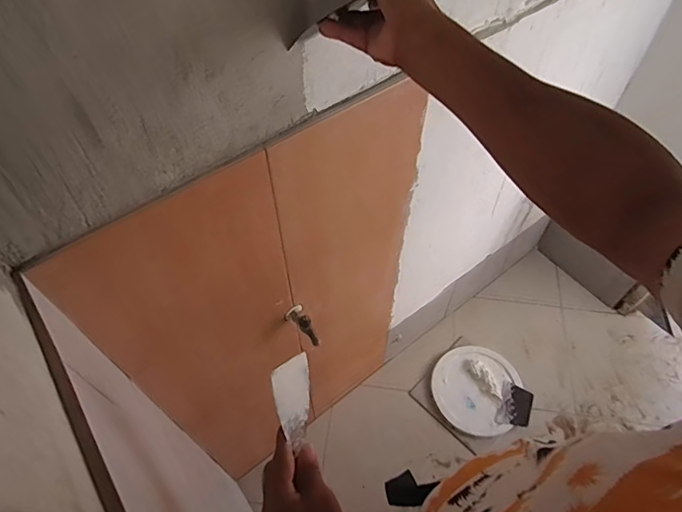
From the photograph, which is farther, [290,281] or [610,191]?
[290,281]

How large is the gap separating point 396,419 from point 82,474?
1.456 metres

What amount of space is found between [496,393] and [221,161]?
59.08 inches

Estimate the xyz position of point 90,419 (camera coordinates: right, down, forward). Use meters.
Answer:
(-0.216, 0.141, 0.401)

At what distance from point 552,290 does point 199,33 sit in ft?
6.165

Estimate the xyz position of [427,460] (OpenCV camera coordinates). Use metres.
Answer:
(0.299, 0.710, 1.618)

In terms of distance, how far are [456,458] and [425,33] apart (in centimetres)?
153.4

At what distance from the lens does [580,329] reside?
190.4cm

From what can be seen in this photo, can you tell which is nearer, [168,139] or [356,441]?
[168,139]

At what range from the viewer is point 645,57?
4.311 ft

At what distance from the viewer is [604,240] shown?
39.4cm

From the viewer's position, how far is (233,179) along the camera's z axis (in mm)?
596

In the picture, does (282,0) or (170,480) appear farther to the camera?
(170,480)

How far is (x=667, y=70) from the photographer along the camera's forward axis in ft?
4.262

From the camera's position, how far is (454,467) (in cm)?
159.5

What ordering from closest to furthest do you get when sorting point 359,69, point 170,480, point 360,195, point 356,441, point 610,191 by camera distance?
point 610,191, point 170,480, point 359,69, point 360,195, point 356,441

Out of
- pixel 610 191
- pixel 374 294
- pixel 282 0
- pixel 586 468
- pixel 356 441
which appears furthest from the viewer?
pixel 356 441

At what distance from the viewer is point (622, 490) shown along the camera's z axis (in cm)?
25.3

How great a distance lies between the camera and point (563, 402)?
1.768m

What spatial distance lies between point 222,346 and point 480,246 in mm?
1057

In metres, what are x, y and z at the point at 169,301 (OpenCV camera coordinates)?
(-0.272, 0.072, 0.739)

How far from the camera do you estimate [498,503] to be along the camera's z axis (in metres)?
0.370

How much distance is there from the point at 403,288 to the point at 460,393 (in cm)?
47.0
